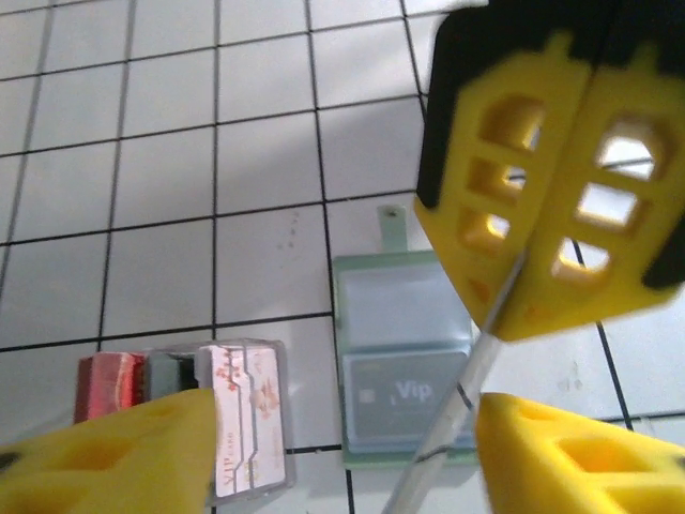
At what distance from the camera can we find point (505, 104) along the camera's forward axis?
0.08 m

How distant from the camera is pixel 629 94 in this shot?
0.06 meters

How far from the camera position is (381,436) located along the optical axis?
0.30m

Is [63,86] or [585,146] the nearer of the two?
[585,146]

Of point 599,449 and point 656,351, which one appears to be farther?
point 656,351

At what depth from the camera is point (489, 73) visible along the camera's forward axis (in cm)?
7.2

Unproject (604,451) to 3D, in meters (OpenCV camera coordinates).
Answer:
(0.045, 0.032, 0.071)

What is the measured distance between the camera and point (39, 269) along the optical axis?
382 mm

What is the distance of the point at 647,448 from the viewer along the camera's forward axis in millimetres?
67

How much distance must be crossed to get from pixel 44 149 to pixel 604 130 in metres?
0.51

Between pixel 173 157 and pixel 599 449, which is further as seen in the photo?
pixel 173 157

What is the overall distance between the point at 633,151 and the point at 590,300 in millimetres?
359

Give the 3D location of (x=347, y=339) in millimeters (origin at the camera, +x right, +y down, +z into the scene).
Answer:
(5, 61, 323)

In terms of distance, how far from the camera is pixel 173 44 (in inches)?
17.90

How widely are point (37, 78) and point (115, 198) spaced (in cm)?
19.2

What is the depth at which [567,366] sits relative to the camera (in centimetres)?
31.1

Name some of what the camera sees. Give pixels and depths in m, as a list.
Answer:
- grey card [405,398]: 0.306 m
- card holder [401,311]: 0.325 m

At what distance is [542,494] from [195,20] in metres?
0.53
